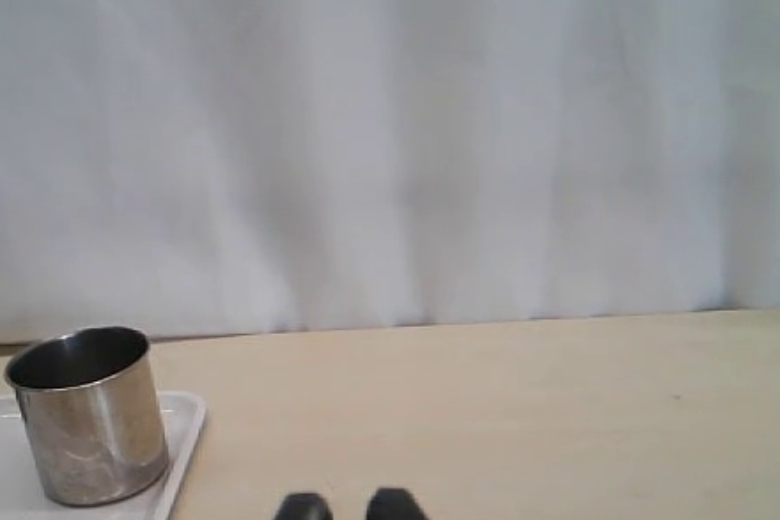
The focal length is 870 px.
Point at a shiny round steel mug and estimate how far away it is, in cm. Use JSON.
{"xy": [77, 409], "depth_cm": 48.8}
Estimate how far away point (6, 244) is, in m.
0.69
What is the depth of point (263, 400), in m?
0.62
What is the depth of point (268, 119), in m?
0.65
